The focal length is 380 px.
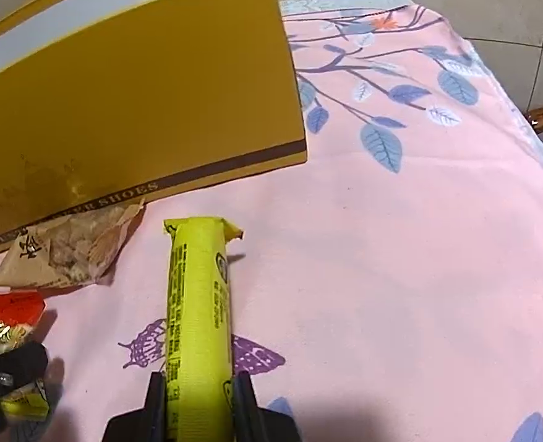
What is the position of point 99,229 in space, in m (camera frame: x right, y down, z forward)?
(-0.094, 0.003, 0.195)

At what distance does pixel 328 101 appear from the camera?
268 millimetres

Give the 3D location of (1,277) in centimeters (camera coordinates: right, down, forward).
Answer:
(-15.0, 2.6, 17.3)

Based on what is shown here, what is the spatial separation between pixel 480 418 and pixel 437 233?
94 millimetres

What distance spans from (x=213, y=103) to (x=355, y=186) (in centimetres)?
9.0

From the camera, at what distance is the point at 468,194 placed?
0.654ft

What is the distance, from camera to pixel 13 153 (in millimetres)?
171

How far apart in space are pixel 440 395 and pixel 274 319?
8.4 cm

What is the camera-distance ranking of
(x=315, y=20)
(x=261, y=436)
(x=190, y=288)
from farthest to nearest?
(x=315, y=20) > (x=190, y=288) > (x=261, y=436)

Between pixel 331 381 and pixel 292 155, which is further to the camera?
pixel 292 155

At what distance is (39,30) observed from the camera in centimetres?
30.4

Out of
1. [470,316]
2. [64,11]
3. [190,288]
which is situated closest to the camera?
[190,288]

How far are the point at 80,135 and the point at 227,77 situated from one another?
8.1cm

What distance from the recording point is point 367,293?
0.566ft

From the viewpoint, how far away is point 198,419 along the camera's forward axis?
0.097 meters

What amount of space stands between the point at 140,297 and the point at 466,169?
20.4cm

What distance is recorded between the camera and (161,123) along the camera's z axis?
18.6 cm

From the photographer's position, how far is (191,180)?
222 mm

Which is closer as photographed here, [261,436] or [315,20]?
[261,436]

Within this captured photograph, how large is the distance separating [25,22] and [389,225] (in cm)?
38.0

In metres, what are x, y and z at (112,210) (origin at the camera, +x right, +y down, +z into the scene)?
(-0.092, -0.008, 0.210)

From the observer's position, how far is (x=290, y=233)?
0.656ft

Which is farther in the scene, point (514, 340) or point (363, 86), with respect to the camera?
point (363, 86)
